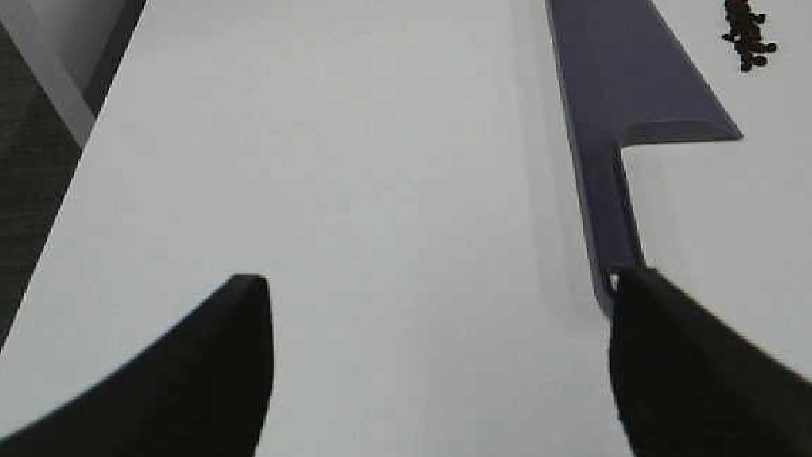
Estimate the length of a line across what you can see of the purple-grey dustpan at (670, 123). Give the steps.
True span ≈ 11.3 cm
Opposite edges: (569, 140), (726, 114)
Apparent span = √((726 − 569)² + (140 − 114)²) = 159 px
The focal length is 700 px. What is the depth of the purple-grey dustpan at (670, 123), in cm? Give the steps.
Depth = focal length × true span / apparent span = 700 × 11.3 / 159 = 49.7 cm
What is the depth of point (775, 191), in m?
0.447
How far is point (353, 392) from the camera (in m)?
0.372
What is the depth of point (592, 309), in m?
0.398
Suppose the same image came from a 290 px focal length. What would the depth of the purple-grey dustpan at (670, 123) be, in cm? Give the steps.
Depth = focal length × true span / apparent span = 290 × 11.3 / 159 = 20.6 cm
